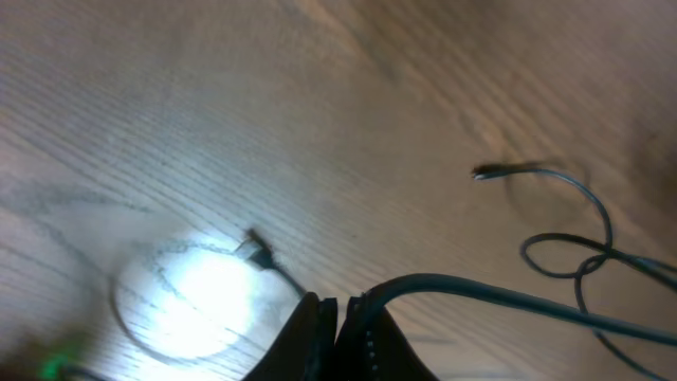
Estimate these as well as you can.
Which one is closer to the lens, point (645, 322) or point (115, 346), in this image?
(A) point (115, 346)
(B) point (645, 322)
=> A
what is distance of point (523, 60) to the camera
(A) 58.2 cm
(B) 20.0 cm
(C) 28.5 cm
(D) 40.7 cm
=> C
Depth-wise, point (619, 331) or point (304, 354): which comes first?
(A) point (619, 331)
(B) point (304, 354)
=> B
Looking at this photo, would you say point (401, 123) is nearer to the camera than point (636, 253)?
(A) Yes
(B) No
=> A
